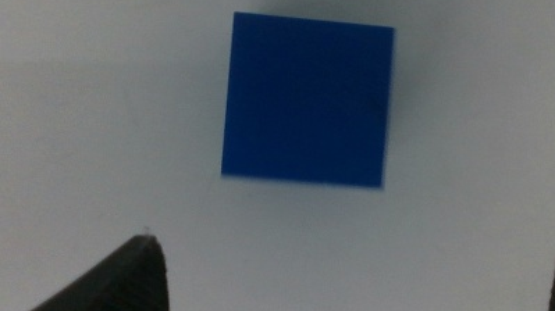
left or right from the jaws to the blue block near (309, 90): Left.
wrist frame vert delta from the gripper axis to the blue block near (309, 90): Up by 14 mm.
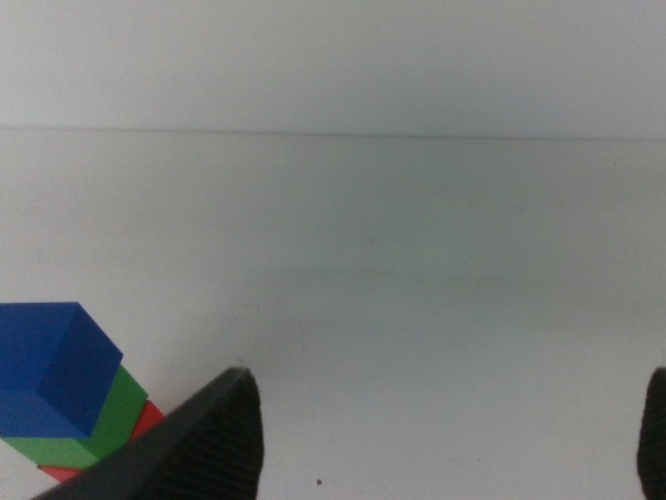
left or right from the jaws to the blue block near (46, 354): Left.
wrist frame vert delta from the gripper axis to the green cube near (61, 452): Down by 150 mm.
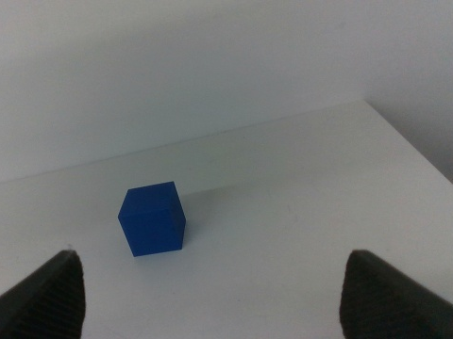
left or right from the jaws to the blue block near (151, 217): Left.
